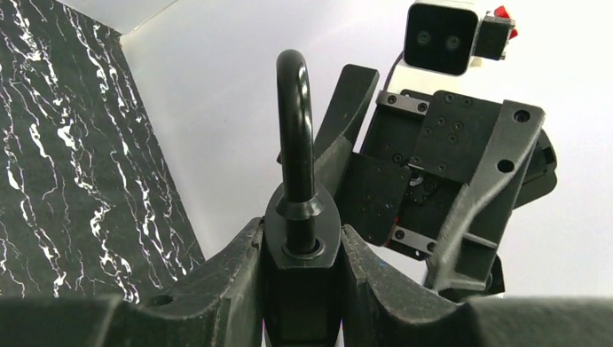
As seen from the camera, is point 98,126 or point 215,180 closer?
point 98,126

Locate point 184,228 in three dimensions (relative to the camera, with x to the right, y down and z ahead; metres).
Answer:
(-0.248, 0.113, 0.782)

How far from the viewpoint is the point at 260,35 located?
2.648 ft

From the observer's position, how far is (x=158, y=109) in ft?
2.821

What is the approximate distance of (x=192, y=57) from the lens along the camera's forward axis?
84.6cm

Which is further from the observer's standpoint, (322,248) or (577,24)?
(577,24)

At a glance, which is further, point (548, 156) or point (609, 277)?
point (609, 277)

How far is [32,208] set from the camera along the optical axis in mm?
489

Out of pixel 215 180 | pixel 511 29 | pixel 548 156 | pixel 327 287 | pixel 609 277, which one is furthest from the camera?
pixel 215 180

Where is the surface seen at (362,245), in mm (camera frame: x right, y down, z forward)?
(17, 22, 115)

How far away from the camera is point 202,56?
0.839 metres

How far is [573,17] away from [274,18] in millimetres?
540

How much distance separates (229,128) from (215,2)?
10.84 inches

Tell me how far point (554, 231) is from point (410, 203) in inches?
21.35

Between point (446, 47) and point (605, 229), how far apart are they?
58.0 centimetres

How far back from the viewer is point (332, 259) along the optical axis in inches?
4.36

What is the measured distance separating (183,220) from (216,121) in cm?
22.1

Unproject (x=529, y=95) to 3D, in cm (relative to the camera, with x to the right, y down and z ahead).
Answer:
(38.0, -13.3, 65.1)

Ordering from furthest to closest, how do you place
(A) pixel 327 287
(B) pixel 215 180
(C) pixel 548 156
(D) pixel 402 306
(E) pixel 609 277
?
(B) pixel 215 180 > (E) pixel 609 277 > (C) pixel 548 156 > (A) pixel 327 287 > (D) pixel 402 306

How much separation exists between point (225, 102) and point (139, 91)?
20.3 centimetres

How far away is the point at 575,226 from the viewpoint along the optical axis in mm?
629

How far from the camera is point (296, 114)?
0.096 meters

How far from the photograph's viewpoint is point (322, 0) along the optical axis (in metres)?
0.774
